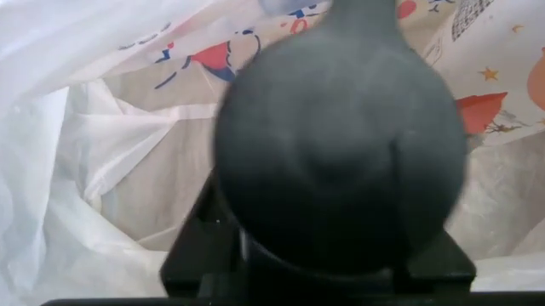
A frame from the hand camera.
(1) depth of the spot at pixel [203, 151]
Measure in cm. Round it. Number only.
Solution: 17
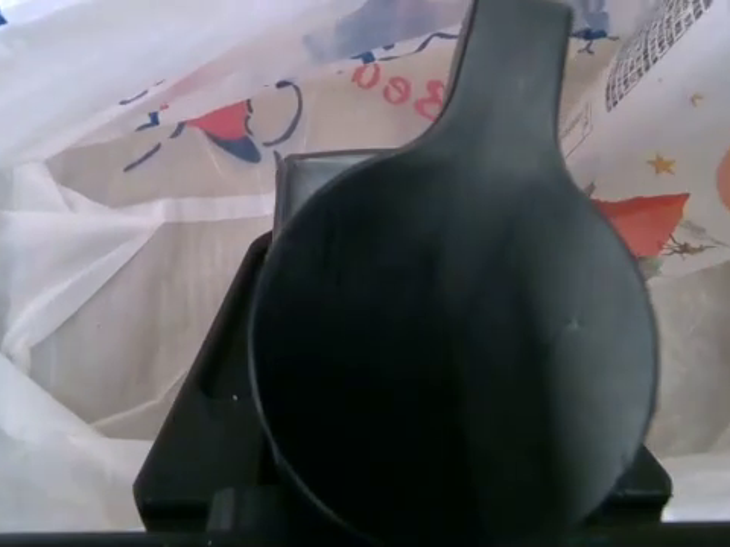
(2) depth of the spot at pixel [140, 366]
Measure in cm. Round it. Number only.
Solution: 17
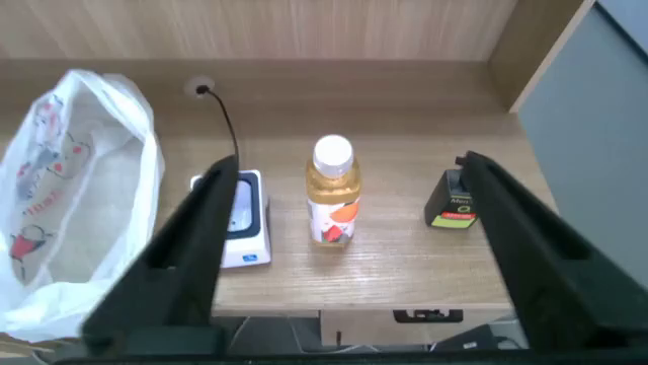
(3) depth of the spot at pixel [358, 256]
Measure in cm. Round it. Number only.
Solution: 47
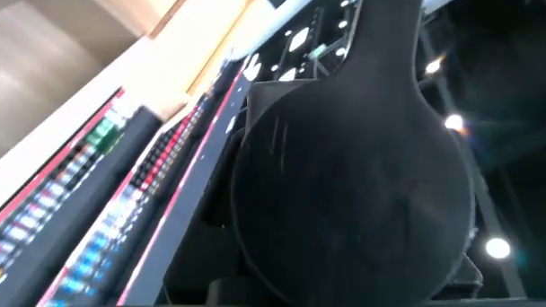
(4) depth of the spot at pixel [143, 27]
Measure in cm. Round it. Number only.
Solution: 68
